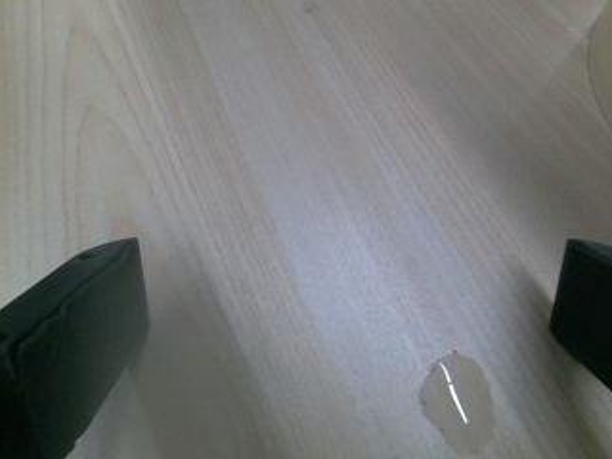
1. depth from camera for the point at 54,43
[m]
The depth is 0.141 metres.
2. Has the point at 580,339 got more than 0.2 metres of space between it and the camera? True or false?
false
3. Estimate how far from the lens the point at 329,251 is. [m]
It's roughly 0.106 metres from the lens.
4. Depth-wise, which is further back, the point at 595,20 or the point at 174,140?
The point at 595,20 is deeper.
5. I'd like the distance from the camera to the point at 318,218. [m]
Estimated at 0.110 metres.
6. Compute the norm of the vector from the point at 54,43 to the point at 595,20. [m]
Looks like 0.188 metres.
